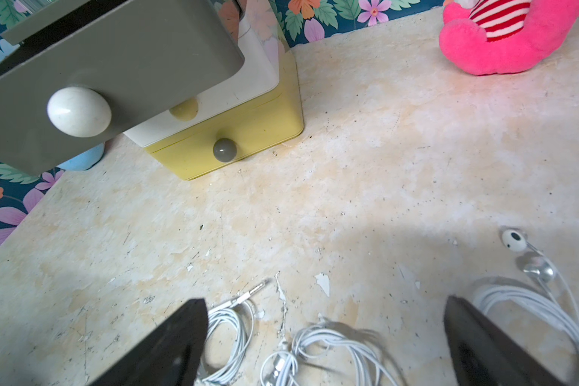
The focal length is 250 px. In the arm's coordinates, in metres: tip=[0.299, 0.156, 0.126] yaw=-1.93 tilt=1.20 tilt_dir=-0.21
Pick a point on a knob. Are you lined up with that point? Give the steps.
Knob: pixel (78, 110)
Where the gripper would land if it went straight down: (380, 354)
Offset right in the picture: about -0.132 m
Offset up in the picture: about 0.098 m
Picture right, in the arm's axes = (cos(yaw), sin(yaw)) = (cos(-1.93), sin(-1.93)) = (-0.352, -0.936)
Picture up, in the arm's axes = (-sin(yaw), cos(yaw)) = (0.936, -0.352)
Move = offset right * picture right + offset up * picture up = -0.132 * (-0.352, -0.936) + 0.098 * (0.936, -0.352) = (0.138, 0.089) m
Goal = tip + move = (0.299, 0.156) + (0.138, 0.089) = (0.437, 0.245) m
Distance to move = sqrt(0.138^2 + 0.089^2) = 0.164 m
Lined up (within 0.02 m)? 0.164 >= 0.02, so no
